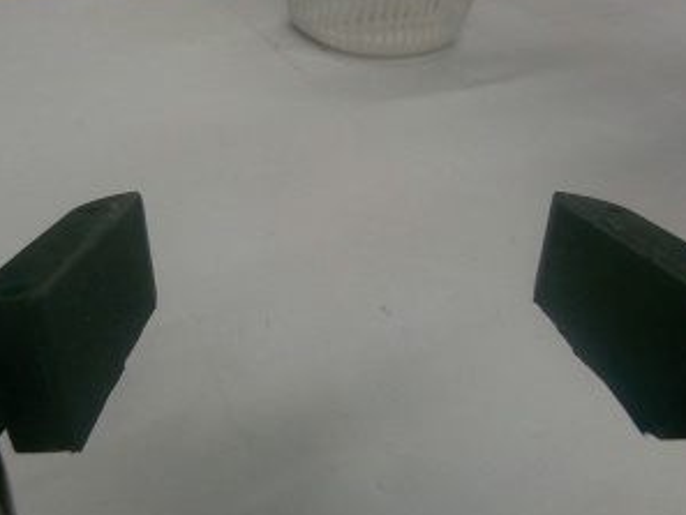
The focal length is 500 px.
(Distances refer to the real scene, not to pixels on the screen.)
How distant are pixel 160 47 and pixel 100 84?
54mm

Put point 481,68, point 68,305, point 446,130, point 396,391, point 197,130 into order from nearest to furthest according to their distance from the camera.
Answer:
point 68,305, point 396,391, point 197,130, point 446,130, point 481,68

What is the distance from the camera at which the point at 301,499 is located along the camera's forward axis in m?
0.133

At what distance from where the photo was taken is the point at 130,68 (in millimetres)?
274

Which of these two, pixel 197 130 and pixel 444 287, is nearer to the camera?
pixel 444 287

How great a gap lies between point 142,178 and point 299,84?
4.64 inches

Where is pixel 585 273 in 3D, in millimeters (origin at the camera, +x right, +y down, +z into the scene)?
(43, 3, 90)

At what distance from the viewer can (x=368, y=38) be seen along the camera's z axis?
0.308m

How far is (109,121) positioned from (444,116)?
0.177m

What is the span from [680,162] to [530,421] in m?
0.208

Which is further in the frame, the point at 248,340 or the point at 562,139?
the point at 562,139

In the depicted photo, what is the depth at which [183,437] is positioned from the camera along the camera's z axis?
139mm

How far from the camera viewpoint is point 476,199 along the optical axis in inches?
9.27

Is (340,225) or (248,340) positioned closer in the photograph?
(248,340)

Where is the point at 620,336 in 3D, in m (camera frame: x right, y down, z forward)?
(0.045, 0.013, 0.083)

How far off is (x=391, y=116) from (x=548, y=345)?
0.151 meters

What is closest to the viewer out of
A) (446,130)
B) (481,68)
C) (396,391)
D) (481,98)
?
(396,391)

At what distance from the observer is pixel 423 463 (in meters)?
0.145

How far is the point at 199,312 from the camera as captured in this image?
0.169 meters

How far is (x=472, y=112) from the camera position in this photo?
293 millimetres

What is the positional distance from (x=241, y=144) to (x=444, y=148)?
4.09 inches

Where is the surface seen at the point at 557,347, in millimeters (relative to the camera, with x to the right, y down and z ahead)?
(77, 32, 182)

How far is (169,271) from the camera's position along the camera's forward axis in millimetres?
179
